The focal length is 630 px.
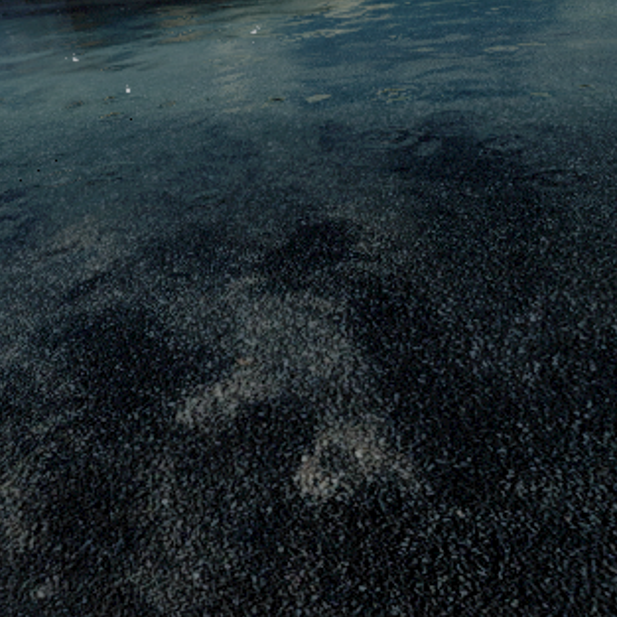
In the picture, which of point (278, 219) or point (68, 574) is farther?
point (278, 219)

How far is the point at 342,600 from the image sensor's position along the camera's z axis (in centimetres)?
90

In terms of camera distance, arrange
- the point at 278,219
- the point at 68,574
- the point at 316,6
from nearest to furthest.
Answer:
the point at 68,574 → the point at 278,219 → the point at 316,6

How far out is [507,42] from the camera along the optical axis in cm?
394

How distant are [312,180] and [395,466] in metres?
1.51

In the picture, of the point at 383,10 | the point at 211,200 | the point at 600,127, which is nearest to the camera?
the point at 211,200

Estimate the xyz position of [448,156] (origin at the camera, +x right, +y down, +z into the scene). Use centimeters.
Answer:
(52, -53, 249)

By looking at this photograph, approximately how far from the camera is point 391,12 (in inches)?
206

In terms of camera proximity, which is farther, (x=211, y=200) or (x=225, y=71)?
(x=225, y=71)

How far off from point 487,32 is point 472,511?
3.84m

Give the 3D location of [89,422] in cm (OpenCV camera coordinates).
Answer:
(-48, 25, 135)

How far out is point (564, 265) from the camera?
5.58 feet

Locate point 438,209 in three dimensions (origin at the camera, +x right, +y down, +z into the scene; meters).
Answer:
(0.41, -0.29, 2.09)

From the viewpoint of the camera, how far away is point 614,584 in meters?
0.87

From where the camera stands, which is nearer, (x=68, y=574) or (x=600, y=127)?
(x=68, y=574)

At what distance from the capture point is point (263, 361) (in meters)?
1.48

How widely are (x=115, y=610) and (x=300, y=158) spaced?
205 cm

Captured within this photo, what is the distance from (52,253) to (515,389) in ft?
5.19

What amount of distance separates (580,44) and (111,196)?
2.65 meters

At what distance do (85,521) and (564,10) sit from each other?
454cm

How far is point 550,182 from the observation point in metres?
2.17

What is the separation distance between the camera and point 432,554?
95 centimetres

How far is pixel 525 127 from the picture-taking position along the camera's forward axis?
8.74 feet
